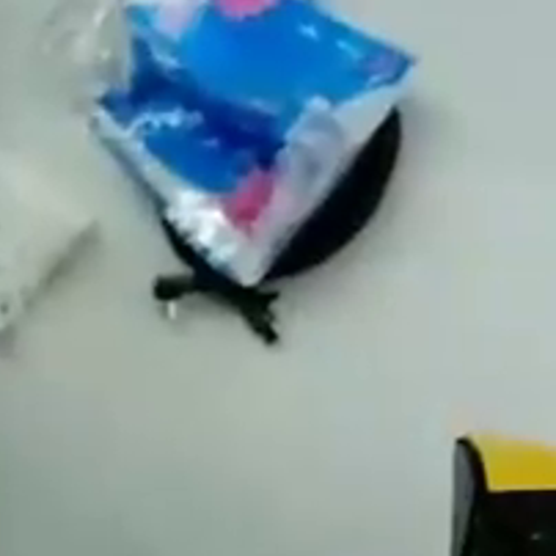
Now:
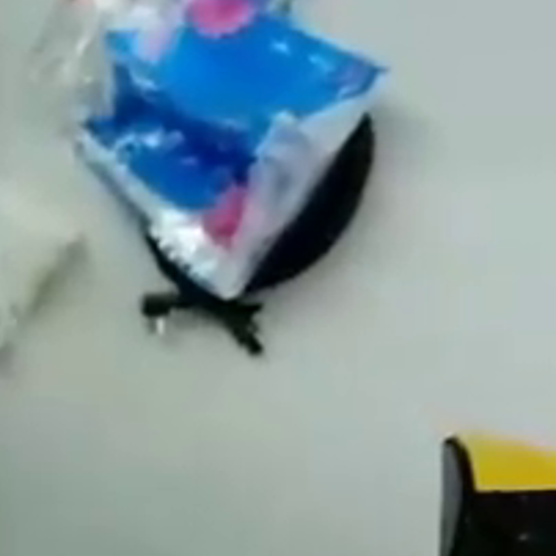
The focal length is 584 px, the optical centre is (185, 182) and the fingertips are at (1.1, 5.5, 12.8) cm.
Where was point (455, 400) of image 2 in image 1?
[471, 396]
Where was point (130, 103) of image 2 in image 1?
[150, 80]
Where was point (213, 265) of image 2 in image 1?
[232, 250]
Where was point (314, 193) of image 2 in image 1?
[341, 181]
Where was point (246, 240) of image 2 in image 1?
[270, 227]
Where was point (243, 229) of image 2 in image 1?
[267, 215]
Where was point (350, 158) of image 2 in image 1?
[379, 148]
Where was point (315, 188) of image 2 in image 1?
[342, 176]
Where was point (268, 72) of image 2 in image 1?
[295, 56]
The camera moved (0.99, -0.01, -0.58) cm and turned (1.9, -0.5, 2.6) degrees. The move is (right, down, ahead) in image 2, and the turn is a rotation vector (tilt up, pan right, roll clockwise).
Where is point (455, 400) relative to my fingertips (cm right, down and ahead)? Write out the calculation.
In image 1: (471, 396)
Lens distortion: too large to triangulate
Estimated depth: about 15.8 cm
Right of the camera: about 8.4 cm
Down from the camera: about 6.7 cm
Offset = (right, down, depth) - fingertips = (8.4, 6.7, 15.8) - (1.1, 5.5, 12.8) = (7.3, 1.2, 3.0) cm
Between the fingers? no
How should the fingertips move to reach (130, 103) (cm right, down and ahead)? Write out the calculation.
In image 1: (150, 80)
Lens distortion: small
Corrected for the turn = (150, 80) rotated by (-1.9, 0.5, -2.6) degrees = (151, 101)
Parallax in x = 151 - 130 = 21 px
Pixels from centre = 151 - 185 = -34 px
Depth = (focal length * move right - pixels from centre * move ahead) / parallax = (584 * 0.99 - (-34) * (-0.58)) / 21 = (578.16 - 19.72) / 21 = 558.44 / 21 = 26.6 cm
Right of the camera = (x - centre x) * depth / focal length = (130 - 185) * 26.6 / 584 = -2.5 cm
Down from the camera = (y - centre y) * depth / focal length = (103 - 182) * 26.6 / 584 = -3.6 cm
Offset = (right, down, depth) - fingertips = (-2.5, -3.6, 26.6) - (1.1, 5.5, 12.8) = (-3.6, -9.1, 13.8) cm
Between the fingers? no
